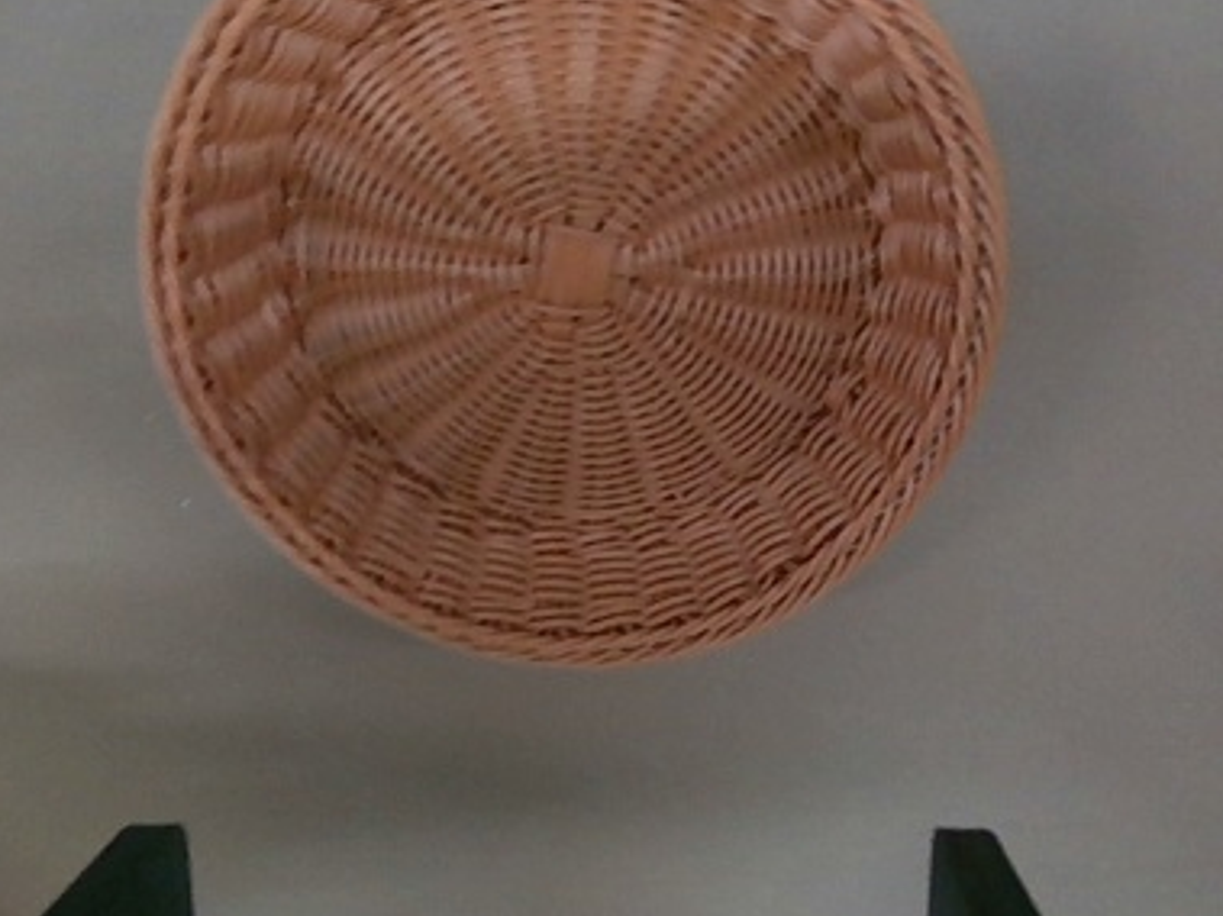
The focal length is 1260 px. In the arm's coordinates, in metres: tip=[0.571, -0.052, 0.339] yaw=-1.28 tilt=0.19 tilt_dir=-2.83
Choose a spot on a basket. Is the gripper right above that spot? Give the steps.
Basket: pixel (579, 237)
Spot straight below the gripper: (621, 279)
Error right in the picture ≈ -0.016 m
Error up in the picture ≈ 0.016 m
Picture right, in the arm's axes = (cos(yaw), sin(yaw)) = (cos(-1.28), sin(-1.28)) = (0.287, -0.958)
Picture up, in the arm's axes = (-sin(yaw), cos(yaw)) = (0.958, 0.287)
Move = error right × picture right + error up × picture up = -0.016 × (0.287, -0.958) + 0.016 × (0.958, 0.287) = (0.011, 0.020) m
New position = tip + move = (0.571, -0.052) + (0.011, 0.020) = (0.582, -0.032) m
Distance to move = √(0.011² + 0.020²) = 0.023 m
Lined up (within 0.02 m)? 0.023 ≥ 0.02, so no
